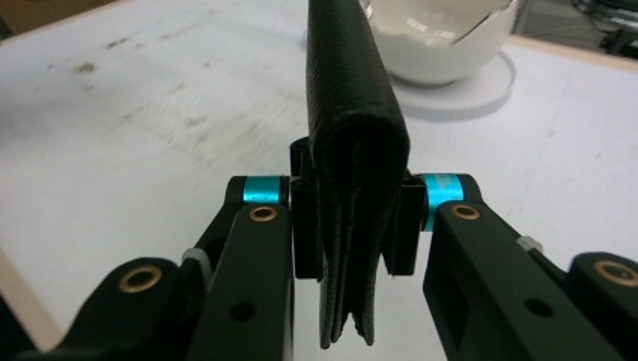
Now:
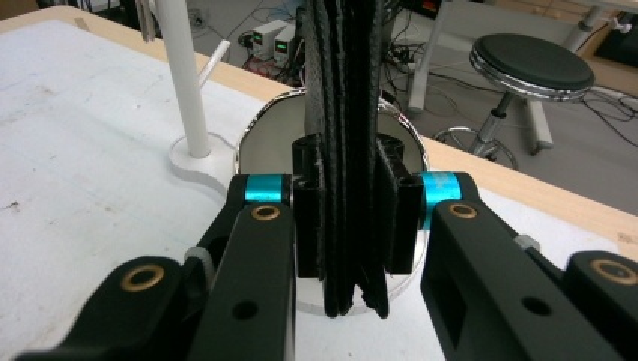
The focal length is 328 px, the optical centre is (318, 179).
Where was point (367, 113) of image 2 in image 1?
moved
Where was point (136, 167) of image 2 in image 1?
[279, 47]
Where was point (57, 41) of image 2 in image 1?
out of view
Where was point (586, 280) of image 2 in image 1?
on the gripper
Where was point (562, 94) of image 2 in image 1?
out of view
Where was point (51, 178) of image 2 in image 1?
[225, 53]
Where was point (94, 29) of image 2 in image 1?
out of view
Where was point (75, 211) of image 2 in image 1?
[244, 68]
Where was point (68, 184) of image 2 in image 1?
[236, 55]
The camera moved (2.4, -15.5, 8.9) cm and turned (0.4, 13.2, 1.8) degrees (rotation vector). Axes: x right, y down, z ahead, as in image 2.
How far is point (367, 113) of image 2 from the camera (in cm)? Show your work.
Match in image 1: it moved, so can't triangulate
Estimated depth ≈ 8.0 cm
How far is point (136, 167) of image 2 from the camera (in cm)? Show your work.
Match in image 1: (279, 47)
Lens distortion: small
Without the rotation = (279, 47) rotated by (-0.4, -13.2, -1.8) degrees = (195, 45)
Disparity in y = 45 - 167 = -122 px
Pixels from centre = 45 - 179 = -134 px
Depth = (focal length × move down - pixels from centre × move ahead) / disparity = (328 × (-15.5) - (-134) × 8.9) / (-122) = (-5084 - (-1192.6)) / (-122) = -3891.4 / (-122) = 31.9 cm
